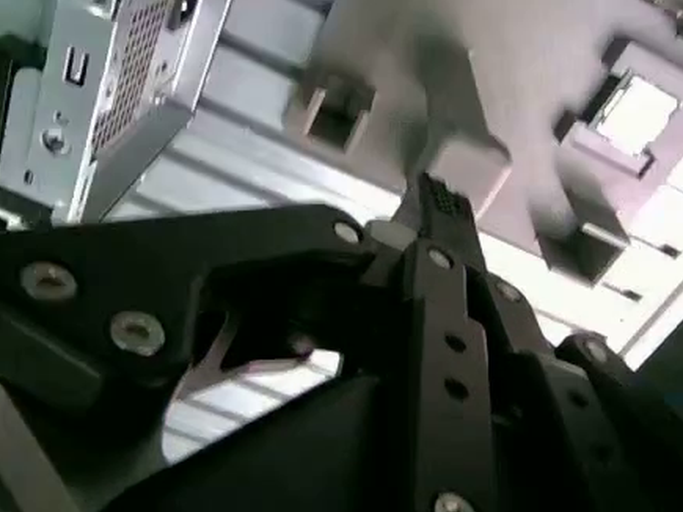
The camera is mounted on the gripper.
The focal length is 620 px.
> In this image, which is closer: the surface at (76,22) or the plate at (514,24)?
The surface at (76,22).
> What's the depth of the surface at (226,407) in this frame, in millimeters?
502 mm.
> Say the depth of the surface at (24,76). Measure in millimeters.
197 mm.
